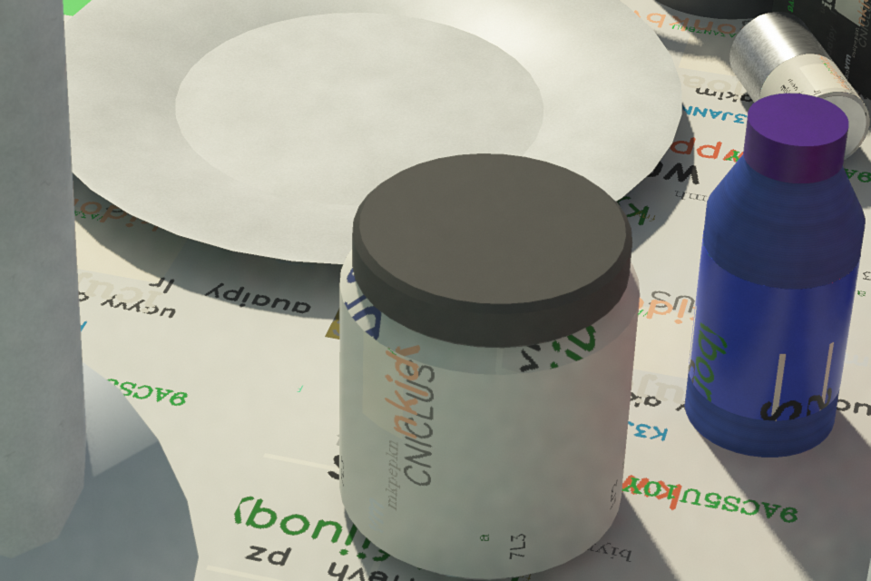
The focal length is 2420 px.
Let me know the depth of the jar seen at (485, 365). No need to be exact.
The jar seen at (485, 365) sits about 66 cm away.

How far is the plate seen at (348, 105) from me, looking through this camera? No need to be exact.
It's about 92 cm away.

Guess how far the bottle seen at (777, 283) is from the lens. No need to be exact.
Maybe 72 cm.

